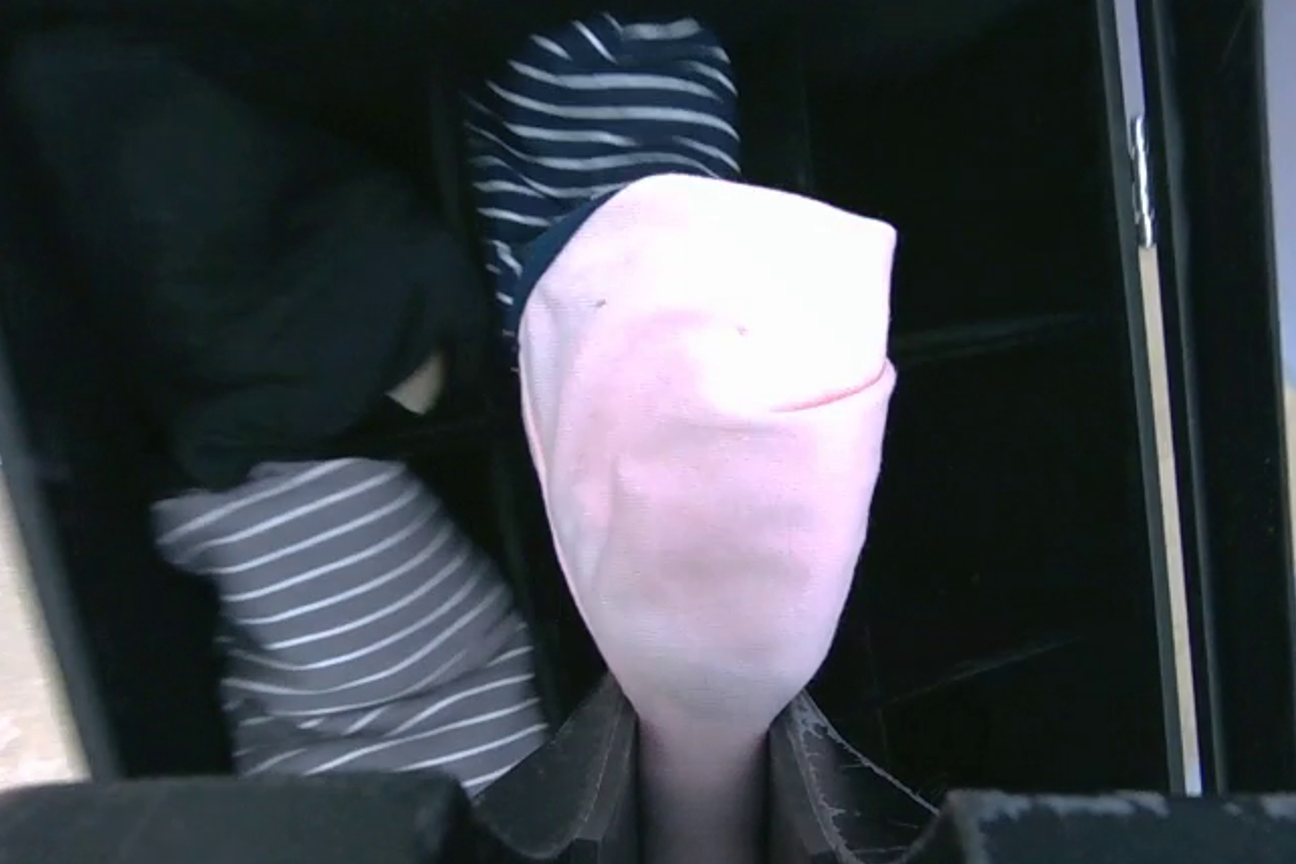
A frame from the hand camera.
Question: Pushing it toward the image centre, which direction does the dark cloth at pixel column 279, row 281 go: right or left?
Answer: right

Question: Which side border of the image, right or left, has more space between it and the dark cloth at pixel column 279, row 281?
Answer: right

